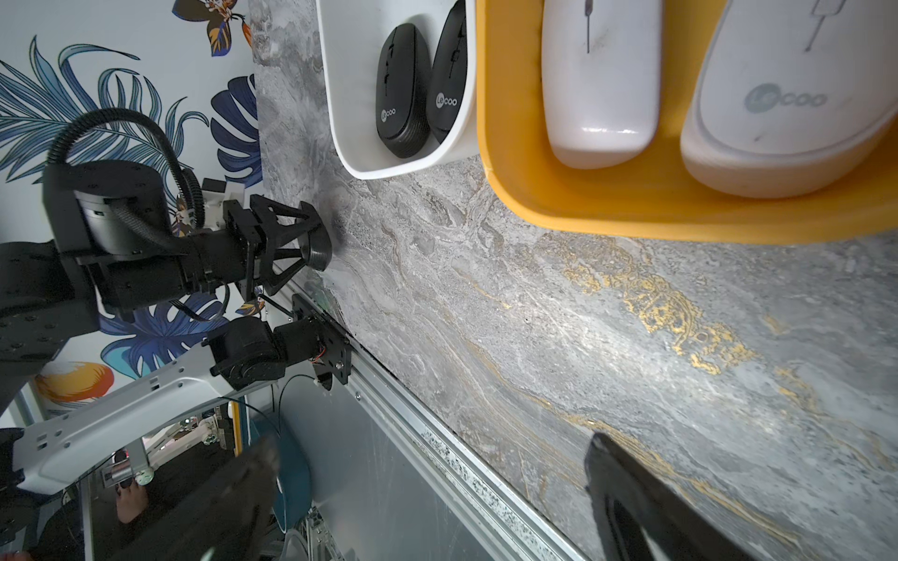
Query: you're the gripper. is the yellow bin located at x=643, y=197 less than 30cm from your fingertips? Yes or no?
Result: Yes
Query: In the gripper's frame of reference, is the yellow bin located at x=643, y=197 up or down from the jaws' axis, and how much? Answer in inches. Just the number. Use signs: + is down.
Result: -1.9
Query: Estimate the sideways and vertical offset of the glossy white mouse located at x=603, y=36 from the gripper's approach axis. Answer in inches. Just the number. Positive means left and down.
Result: -3.0, -4.5
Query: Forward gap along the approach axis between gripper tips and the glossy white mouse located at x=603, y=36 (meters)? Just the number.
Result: 0.115
